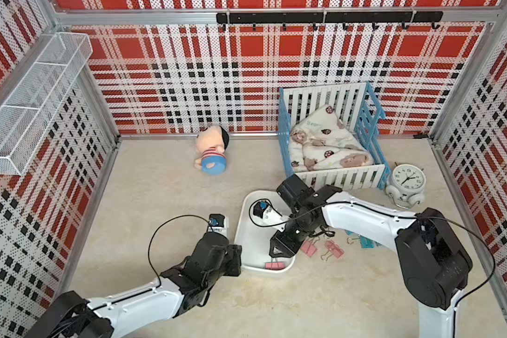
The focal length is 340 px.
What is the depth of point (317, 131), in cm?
117.0
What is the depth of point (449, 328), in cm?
57.3
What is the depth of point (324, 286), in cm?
89.2
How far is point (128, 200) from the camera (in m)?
1.066
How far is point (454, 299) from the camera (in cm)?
54.2
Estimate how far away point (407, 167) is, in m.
1.079
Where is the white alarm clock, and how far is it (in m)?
(408, 185), 1.047 m
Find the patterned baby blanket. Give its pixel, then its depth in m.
(320, 141), 1.192 m
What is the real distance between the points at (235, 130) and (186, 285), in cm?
74.0
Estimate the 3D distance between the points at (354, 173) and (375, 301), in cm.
35.9
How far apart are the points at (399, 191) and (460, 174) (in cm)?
28.9
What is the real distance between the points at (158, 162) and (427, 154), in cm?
92.8
